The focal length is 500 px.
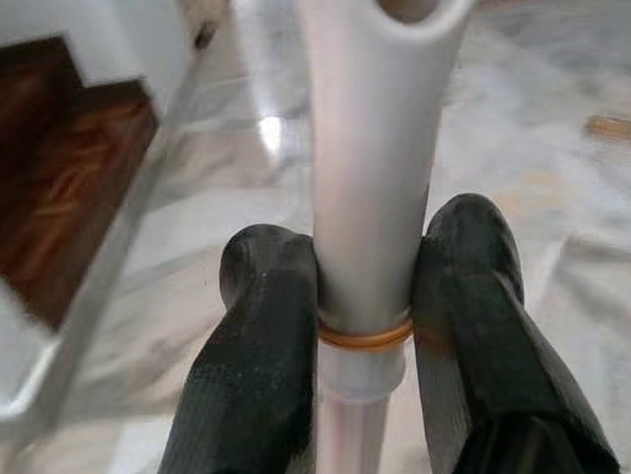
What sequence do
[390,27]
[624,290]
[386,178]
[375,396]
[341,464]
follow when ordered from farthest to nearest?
[624,290] → [341,464] → [375,396] → [386,178] → [390,27]

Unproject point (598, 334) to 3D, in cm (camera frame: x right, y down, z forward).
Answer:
(52.4, 18.0, 91.8)

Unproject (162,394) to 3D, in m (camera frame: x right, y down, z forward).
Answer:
(-0.306, 0.316, 1.026)

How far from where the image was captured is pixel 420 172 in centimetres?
9.2

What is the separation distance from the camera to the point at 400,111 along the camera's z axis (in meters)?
0.07

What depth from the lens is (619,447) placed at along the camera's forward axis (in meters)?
0.80

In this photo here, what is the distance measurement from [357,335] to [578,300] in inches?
40.09

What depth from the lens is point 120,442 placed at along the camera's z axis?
0.97 metres

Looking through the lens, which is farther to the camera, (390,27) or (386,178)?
(386,178)

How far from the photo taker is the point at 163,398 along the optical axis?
1021mm

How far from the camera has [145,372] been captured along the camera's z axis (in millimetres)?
1079

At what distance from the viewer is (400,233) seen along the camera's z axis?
0.09 m

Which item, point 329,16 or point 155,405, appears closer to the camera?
point 329,16

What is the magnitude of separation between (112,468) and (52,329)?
31.8cm

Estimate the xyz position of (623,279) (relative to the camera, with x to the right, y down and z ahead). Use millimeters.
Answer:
(615, 85, 988)

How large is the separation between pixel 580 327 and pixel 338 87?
1.01 m

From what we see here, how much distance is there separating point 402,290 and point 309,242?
1.9 cm

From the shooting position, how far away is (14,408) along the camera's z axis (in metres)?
0.99

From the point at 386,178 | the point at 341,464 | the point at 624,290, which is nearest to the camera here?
the point at 386,178

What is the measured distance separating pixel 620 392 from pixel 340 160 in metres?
0.97

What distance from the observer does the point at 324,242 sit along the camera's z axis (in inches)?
3.41

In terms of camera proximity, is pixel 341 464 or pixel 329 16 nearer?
pixel 329 16
